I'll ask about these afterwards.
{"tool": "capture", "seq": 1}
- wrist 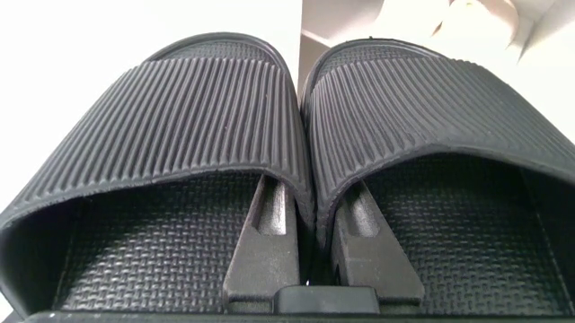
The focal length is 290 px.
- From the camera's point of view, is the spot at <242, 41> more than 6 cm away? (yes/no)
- yes
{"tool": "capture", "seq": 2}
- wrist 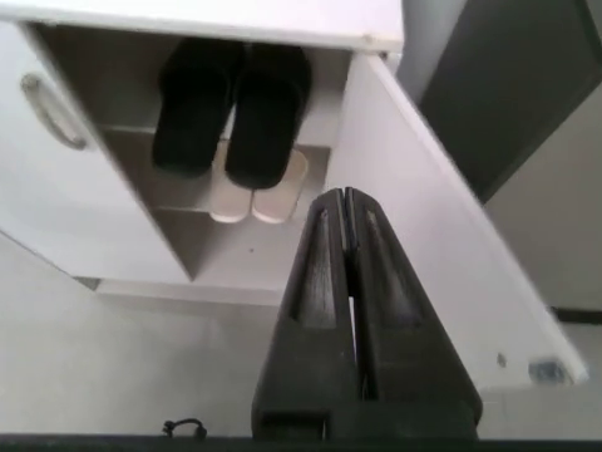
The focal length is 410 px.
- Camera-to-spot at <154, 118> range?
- 58.3 cm
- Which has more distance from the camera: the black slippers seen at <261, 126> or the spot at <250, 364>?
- the spot at <250, 364>
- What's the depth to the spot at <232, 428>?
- 100.8 cm
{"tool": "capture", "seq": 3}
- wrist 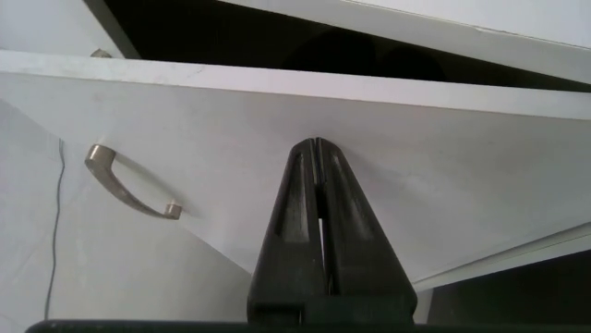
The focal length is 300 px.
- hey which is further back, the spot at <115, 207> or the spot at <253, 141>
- the spot at <115, 207>
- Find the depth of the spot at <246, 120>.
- 15.2 cm
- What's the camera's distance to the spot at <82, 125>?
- 18.2 cm
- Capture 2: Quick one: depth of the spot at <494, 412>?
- 102.8 cm
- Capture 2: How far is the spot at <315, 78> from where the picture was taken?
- 57.3 cm
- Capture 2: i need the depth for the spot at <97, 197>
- 63.3 cm
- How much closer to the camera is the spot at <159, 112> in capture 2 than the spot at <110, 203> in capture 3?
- 42.8 cm
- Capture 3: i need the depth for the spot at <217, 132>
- 16.5 cm
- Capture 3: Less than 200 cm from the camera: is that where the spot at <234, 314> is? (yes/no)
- yes
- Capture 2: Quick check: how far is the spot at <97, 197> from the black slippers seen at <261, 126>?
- 28.6 cm
